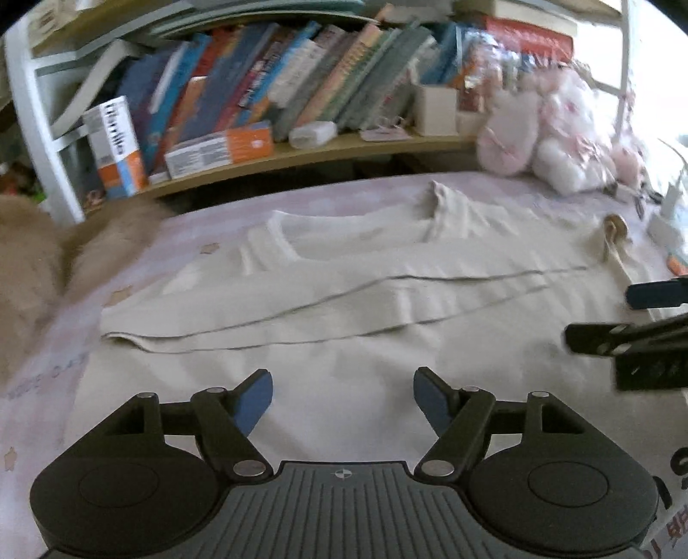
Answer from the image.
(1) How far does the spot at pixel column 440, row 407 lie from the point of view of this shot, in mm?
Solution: 108 mm
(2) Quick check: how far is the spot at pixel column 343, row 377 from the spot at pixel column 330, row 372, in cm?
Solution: 0.9 cm
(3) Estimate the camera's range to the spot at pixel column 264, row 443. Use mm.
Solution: 160 mm
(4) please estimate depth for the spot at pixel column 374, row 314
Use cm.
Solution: 23.1 cm
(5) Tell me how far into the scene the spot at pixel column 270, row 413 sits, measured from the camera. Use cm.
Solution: 17.5 cm
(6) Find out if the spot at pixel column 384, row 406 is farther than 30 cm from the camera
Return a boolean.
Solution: False
